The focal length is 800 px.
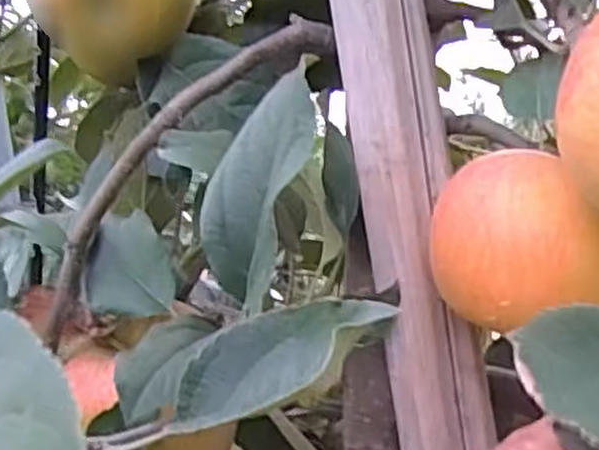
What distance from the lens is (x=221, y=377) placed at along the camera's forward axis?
204 millimetres

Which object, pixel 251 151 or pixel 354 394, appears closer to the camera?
pixel 251 151

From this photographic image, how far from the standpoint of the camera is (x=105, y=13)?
34.7 centimetres

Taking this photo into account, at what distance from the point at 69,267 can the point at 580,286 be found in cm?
19.3

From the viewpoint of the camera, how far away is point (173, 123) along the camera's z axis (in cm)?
33.7

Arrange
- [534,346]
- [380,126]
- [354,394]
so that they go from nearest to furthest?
[534,346] < [380,126] < [354,394]

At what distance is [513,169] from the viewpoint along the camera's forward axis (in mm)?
266

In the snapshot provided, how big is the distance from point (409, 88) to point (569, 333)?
116 mm

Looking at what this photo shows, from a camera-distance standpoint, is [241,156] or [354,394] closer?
[241,156]

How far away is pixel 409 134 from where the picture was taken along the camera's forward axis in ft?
1.016

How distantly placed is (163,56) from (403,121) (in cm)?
13.2

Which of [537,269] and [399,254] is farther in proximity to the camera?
[399,254]

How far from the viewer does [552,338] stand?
0.793ft

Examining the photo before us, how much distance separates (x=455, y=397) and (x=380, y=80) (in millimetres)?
127

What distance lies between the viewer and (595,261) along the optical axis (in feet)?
0.841

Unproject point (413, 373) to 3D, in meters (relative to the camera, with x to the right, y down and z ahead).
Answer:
(0.044, 0.058, 0.317)

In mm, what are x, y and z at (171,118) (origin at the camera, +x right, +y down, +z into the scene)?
(-54, -45, 335)

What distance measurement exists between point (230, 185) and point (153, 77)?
13.4cm

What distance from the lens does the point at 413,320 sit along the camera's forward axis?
0.313 m

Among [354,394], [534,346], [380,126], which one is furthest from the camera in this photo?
[354,394]

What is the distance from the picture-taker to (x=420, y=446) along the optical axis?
31.7cm

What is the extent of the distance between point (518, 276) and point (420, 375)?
2.97 inches

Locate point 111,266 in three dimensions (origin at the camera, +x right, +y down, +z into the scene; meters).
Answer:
(-0.078, 0.017, 0.331)
